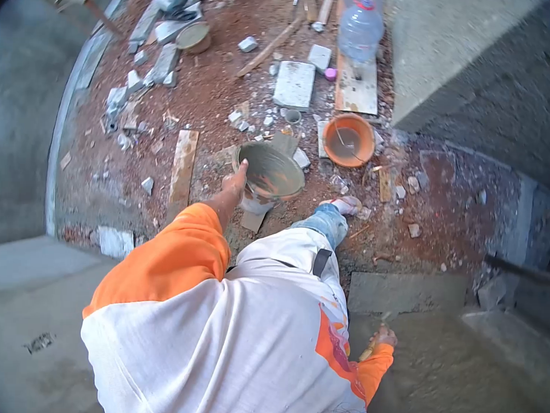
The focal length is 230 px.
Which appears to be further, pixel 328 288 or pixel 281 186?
pixel 281 186

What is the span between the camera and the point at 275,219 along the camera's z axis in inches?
50.30

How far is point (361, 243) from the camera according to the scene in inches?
49.46

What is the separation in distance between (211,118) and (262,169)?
695mm

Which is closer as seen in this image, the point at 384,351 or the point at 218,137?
the point at 384,351

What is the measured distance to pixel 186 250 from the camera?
17.2cm

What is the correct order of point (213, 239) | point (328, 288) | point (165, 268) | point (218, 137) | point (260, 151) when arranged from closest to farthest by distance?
point (165, 268), point (213, 239), point (328, 288), point (260, 151), point (218, 137)

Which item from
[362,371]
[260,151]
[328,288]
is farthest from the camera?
[260,151]

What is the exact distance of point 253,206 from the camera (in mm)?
738

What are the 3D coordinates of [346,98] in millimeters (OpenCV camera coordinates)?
(404, -622, 1160)

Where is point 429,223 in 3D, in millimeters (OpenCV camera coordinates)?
(974, 99, 1195)

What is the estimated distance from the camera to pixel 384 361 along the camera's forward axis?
0.426 m

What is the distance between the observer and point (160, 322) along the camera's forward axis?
0.338 feet

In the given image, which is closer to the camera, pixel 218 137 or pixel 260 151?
pixel 260 151

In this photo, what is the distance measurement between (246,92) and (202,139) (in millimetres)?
392

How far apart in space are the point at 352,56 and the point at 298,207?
1022 mm

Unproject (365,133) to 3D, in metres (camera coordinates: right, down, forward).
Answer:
(0.434, -0.359, 1.003)

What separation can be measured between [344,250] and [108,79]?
2.437 meters

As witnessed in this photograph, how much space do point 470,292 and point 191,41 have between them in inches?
105.14

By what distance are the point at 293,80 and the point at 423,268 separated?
140.0cm

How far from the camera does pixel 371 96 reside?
113.4 centimetres

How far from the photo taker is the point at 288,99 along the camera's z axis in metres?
1.143

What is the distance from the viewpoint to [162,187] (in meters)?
1.387
